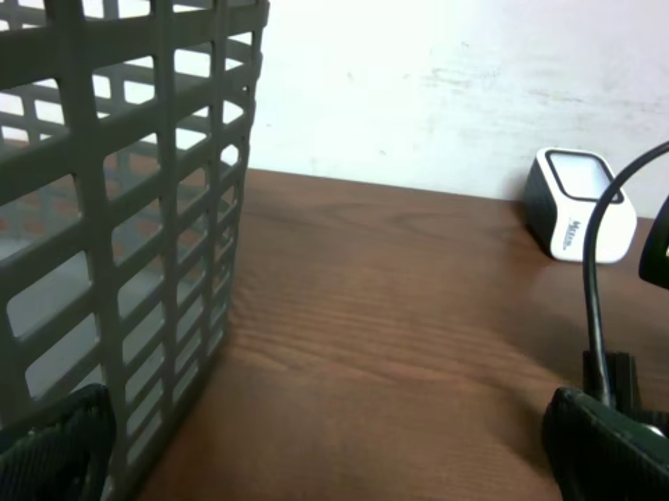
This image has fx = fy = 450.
(1) Which has the larger depth value, the spot at pixel (24, 230) or the spot at pixel (552, 91)?
Solution: The spot at pixel (552, 91)
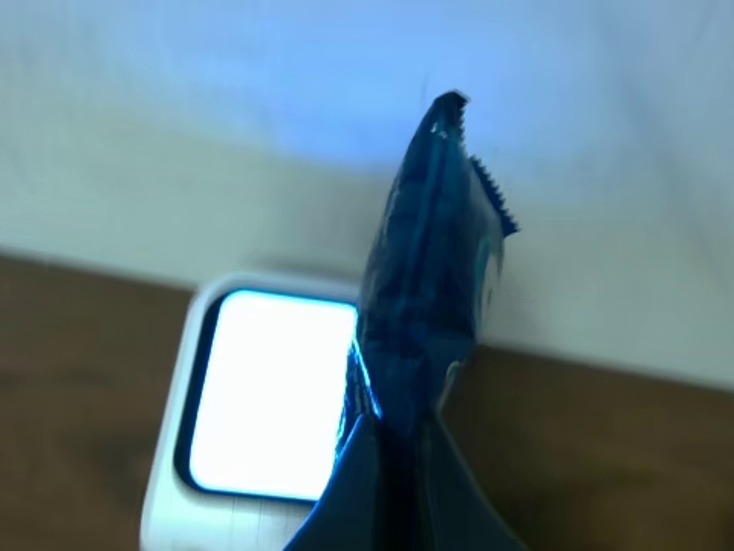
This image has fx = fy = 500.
(2) Which has the larger depth value, the spot at pixel (268, 479) or the spot at pixel (126, 435)?
Solution: The spot at pixel (126, 435)
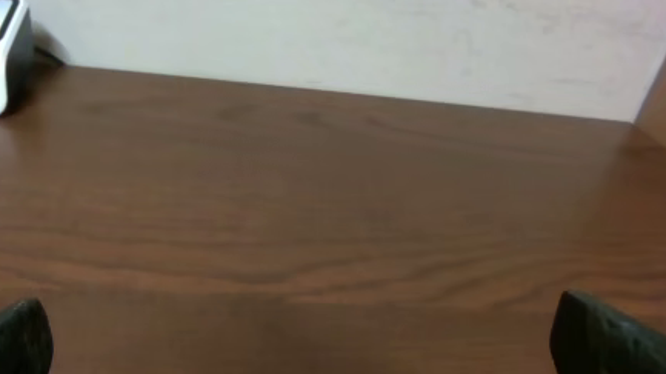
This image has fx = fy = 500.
(3) Which has the larger depth value, the spot at pixel (308, 313) or the spot at pixel (411, 197)?
Solution: The spot at pixel (411, 197)
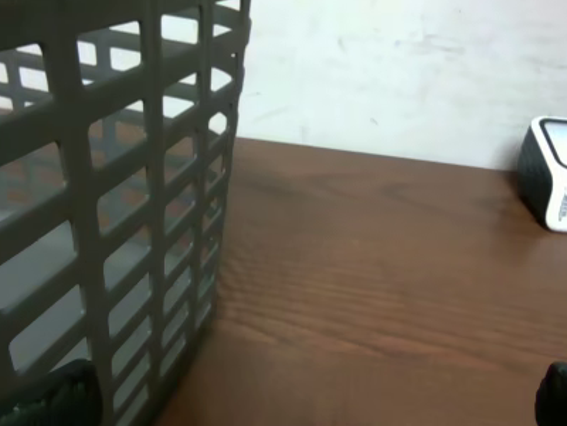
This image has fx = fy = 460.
(4) Which has the larger depth value, the spot at pixel (562, 331) or the spot at pixel (501, 57)?
Solution: The spot at pixel (501, 57)
